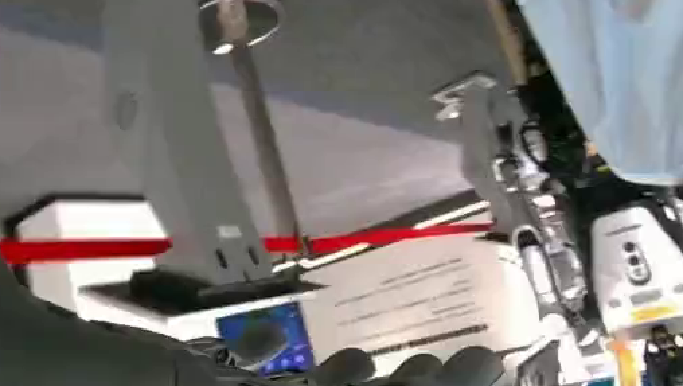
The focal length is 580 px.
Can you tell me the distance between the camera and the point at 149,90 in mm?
1359

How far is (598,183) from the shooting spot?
183.3 cm

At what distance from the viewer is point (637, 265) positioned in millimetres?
1613

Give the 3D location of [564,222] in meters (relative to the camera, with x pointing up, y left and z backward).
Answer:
(-0.096, -0.722, -1.861)

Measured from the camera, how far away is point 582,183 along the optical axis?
1859mm

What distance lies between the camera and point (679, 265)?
1.560m

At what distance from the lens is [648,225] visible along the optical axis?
1622mm

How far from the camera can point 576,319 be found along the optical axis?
1.777 metres

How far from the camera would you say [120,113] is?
143.7 cm

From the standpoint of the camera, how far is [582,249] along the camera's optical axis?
1.755 meters
